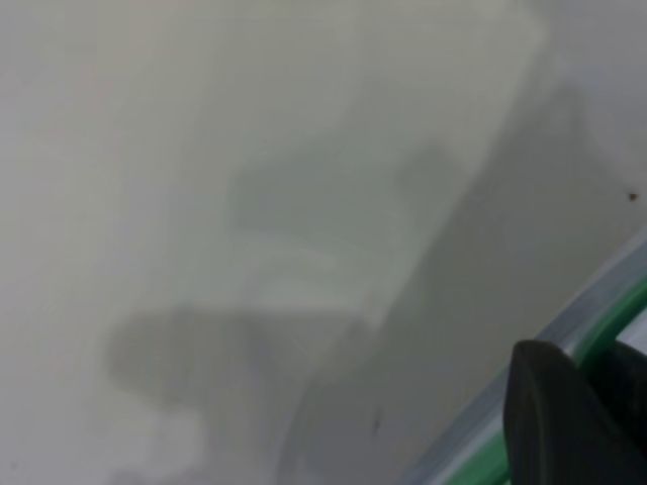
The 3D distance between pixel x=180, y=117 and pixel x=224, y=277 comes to 6.7 centimeters.
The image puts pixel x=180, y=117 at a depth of 24.7 centimeters.
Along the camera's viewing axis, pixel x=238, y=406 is 23.0 centimeters out.
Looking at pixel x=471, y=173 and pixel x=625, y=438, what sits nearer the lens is pixel x=625, y=438.
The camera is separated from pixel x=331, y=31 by 26.2 centimeters.
